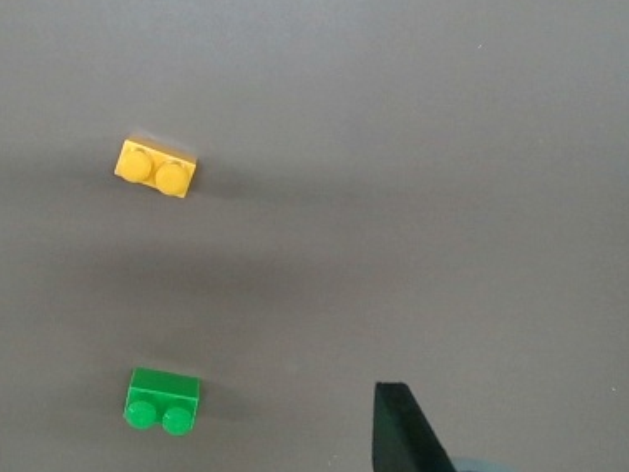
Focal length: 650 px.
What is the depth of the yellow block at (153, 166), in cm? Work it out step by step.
True size ≈ 6.1 cm
Edges: (119, 154), (190, 179)
Size in pixels = √((190 - 119)² + (179 - 154)²) = 75 px
Depth = focal length · true size / size in pixels = 650 · 6.1 / 75 = 52.9 cm
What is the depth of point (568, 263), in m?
0.60
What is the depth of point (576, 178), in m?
0.59
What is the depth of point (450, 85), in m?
0.57
